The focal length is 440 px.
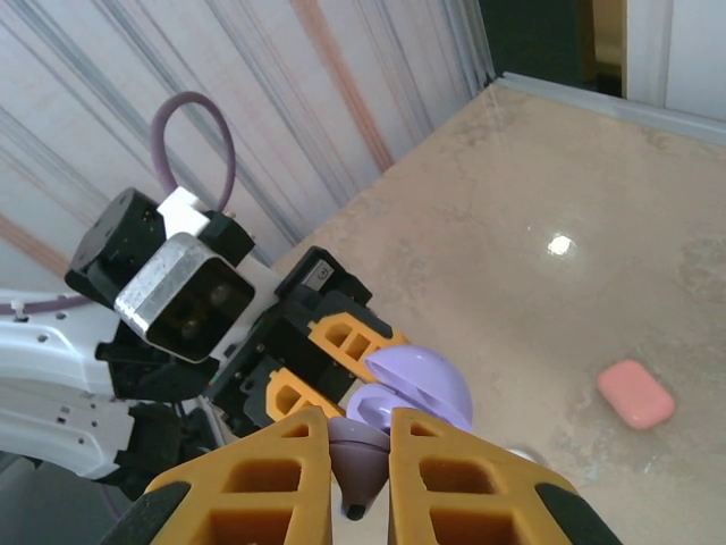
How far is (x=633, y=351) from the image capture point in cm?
43.7

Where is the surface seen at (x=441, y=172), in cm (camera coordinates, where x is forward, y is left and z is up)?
(72.3, -12.6, 16.1)

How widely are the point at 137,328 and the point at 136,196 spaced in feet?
0.386

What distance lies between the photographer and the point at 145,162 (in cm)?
64.6

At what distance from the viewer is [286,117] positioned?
71.9cm

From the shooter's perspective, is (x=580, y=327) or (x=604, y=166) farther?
(x=604, y=166)

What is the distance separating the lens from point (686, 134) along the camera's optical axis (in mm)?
561

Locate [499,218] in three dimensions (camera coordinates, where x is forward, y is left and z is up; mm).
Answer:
(611, -186, 73)

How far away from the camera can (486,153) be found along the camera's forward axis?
703 mm

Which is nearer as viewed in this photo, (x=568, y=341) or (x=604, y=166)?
(x=568, y=341)

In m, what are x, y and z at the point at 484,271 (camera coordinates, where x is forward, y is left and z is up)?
(0.570, -0.154, -0.001)

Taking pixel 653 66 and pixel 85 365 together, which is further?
pixel 653 66

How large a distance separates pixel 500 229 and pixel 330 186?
0.348m

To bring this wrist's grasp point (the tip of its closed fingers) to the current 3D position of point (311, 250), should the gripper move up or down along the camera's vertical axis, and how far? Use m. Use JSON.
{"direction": "up", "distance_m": 0.047}

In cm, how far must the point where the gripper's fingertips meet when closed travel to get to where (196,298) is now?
10.4

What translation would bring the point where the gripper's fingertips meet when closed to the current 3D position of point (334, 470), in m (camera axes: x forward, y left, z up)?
(-0.012, 0.007, -0.001)

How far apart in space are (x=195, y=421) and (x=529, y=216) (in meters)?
0.522

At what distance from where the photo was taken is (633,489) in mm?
372

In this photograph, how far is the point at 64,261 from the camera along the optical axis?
2.150ft

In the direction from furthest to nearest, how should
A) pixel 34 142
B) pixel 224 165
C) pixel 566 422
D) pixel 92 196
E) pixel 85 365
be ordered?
pixel 224 165
pixel 92 196
pixel 34 142
pixel 566 422
pixel 85 365

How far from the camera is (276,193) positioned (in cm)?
77.4

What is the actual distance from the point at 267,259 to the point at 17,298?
1.743ft

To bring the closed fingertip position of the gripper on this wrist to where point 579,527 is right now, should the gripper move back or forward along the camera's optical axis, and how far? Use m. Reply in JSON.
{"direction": "back", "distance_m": 0.040}

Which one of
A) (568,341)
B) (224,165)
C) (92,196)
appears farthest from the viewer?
(224,165)

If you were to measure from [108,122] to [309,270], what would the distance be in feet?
1.722

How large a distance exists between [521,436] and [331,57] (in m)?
0.610

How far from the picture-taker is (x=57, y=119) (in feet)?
1.866
